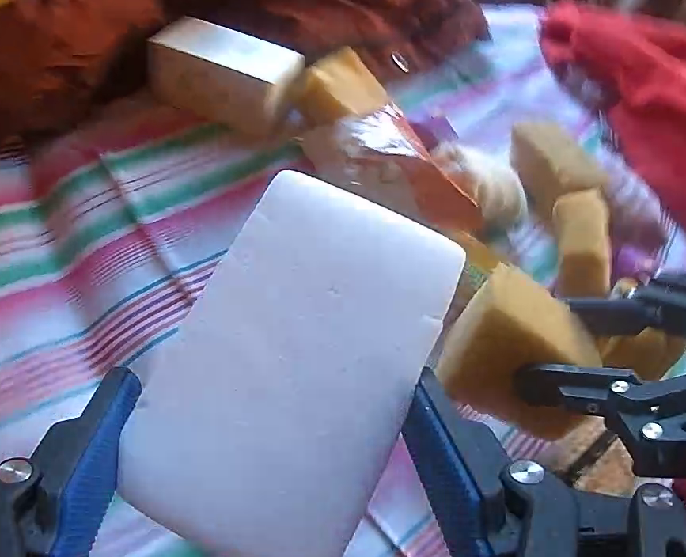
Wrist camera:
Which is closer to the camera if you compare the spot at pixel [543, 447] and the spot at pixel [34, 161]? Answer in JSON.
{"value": "spot at pixel [543, 447]"}
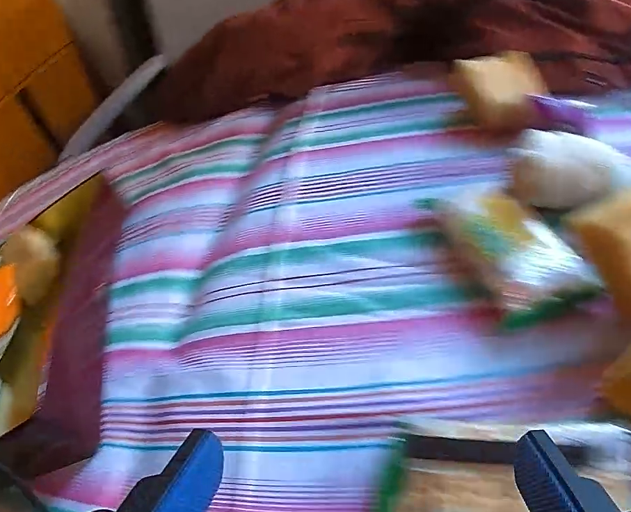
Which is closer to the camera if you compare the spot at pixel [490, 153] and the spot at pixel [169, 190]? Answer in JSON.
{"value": "spot at pixel [490, 153]"}
